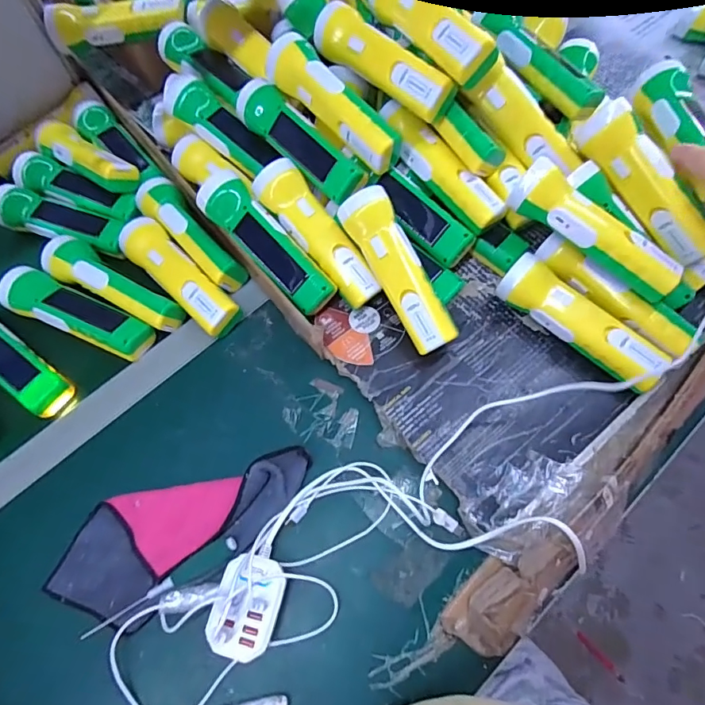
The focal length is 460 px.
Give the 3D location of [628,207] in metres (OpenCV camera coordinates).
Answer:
(0.269, -0.141, 0.447)

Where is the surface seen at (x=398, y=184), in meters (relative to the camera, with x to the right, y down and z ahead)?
(0.049, -0.180, 0.493)

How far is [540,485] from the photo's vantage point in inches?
16.08

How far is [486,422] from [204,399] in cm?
28.2

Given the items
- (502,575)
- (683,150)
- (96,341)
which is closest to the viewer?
(502,575)

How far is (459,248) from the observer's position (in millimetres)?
462

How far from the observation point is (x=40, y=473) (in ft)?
1.49

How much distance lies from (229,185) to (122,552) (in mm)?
360

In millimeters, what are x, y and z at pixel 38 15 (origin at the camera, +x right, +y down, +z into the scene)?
(-393, -421, 574)

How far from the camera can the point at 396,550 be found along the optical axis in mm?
407

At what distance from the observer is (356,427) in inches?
17.72

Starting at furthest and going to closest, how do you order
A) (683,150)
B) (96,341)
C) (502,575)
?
(96,341) > (683,150) > (502,575)

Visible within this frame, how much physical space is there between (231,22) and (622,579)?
1307 mm

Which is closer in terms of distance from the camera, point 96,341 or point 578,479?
point 578,479

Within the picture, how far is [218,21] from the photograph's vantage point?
0.54 m

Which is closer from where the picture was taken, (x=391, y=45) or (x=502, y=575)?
(x=502, y=575)

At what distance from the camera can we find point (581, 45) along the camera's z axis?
0.55 metres

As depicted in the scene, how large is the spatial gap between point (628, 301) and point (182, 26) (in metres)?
0.60

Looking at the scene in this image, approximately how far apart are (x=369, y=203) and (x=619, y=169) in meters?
0.24

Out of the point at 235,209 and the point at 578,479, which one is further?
the point at 235,209

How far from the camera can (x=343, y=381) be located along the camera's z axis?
465 mm

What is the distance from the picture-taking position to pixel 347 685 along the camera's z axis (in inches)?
14.56
